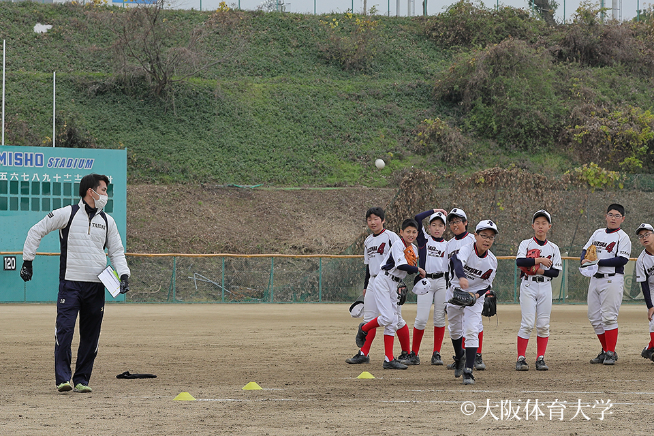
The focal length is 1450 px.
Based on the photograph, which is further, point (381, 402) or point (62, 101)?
point (62, 101)

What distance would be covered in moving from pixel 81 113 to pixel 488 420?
64820 mm

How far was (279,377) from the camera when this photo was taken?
16.8 metres

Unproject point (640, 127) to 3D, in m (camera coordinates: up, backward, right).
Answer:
(4.81, -76.81, 16.58)

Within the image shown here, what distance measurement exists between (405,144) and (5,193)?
3586 cm

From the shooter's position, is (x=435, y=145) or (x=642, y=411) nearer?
(x=642, y=411)

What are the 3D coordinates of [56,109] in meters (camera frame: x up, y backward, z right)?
(5.53, -74.00, -13.75)

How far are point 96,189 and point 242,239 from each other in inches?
1894

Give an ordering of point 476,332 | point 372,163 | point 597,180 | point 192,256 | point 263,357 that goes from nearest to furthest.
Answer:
1. point 476,332
2. point 263,357
3. point 192,256
4. point 597,180
5. point 372,163

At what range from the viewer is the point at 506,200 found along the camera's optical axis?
196 feet

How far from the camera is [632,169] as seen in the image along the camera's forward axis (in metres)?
75.8

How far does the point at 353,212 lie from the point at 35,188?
75.1 feet

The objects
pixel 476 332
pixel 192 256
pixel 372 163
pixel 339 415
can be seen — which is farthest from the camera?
pixel 372 163

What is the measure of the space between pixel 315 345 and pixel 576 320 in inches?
518

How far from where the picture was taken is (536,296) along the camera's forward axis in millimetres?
18906

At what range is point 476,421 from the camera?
448 inches

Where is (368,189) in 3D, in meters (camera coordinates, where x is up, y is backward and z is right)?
(1.40, -71.87, 2.07)

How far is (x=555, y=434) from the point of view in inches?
409

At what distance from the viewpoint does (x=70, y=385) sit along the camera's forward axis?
1452 centimetres

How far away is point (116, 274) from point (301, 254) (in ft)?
156

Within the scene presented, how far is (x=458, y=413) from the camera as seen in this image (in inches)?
471

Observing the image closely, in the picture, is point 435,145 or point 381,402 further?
point 435,145

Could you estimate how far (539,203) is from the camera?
60.7 metres
